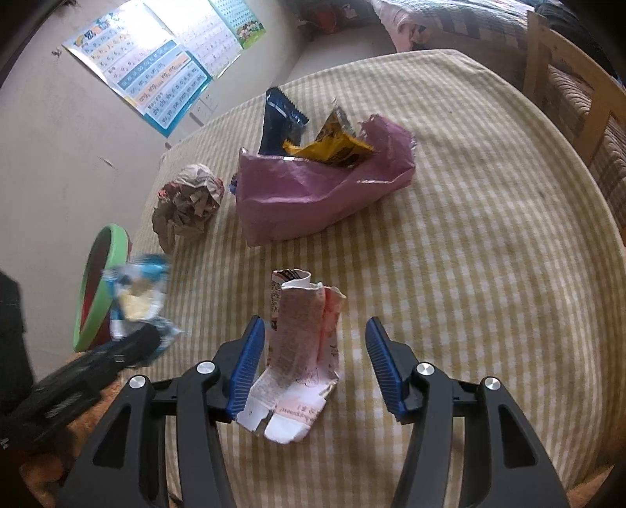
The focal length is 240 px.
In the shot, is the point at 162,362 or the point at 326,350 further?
the point at 162,362

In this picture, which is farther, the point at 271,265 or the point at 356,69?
the point at 356,69

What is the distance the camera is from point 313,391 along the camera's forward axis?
11.9 centimetres

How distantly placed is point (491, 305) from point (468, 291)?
0.02 metres

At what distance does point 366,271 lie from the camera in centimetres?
14.8

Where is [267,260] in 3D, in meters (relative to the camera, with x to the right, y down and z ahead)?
(-0.035, -0.002, 0.181)

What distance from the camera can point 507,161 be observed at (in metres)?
0.13

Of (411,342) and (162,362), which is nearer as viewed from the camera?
(411,342)

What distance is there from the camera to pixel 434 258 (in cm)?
13.3

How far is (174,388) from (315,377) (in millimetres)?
79

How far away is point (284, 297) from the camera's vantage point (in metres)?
0.12

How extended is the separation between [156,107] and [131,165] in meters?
0.23

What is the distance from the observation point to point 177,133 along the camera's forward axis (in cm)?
63.9

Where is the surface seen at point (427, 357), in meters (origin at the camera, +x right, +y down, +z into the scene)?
(0.063, 0.052, 0.116)

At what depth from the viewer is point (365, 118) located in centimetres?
19.8

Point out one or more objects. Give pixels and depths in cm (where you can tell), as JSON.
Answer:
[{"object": "wooden chair", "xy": [594, 122]}, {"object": "crumpled brown paper ball", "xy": [188, 203], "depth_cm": 19.5}, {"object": "dark blue wrapper", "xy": [280, 121], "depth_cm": 18.0}, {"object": "yellow wrapper", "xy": [333, 149], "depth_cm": 14.2}, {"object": "poster", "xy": [157, 67]}, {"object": "pink bag", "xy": [321, 192], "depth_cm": 14.6}]

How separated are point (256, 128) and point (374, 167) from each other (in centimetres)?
19.9

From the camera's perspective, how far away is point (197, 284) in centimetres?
20.2
